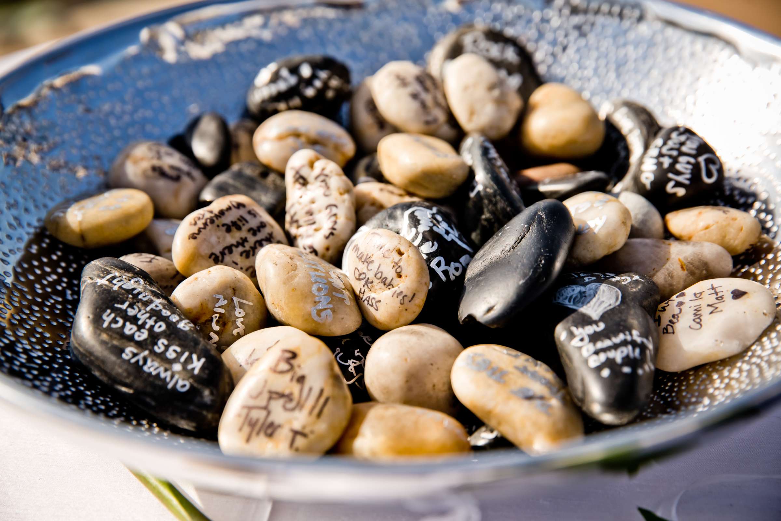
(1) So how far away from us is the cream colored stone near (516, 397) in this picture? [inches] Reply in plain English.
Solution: It's 9.2in away.
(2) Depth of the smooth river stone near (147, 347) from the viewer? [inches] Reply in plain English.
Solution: The depth is 9.7in.
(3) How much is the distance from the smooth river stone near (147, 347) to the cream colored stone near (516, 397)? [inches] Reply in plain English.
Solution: About 4.5in apart.
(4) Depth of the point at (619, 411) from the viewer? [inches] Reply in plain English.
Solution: 9.0in from the camera.
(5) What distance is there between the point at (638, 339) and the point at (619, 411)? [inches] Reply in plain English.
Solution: Just about 1.0in.
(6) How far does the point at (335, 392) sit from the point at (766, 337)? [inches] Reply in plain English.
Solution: It comes to 5.3in.
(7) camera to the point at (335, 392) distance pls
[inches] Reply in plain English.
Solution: It's 9.0in away.
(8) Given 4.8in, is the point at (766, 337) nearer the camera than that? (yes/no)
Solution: no
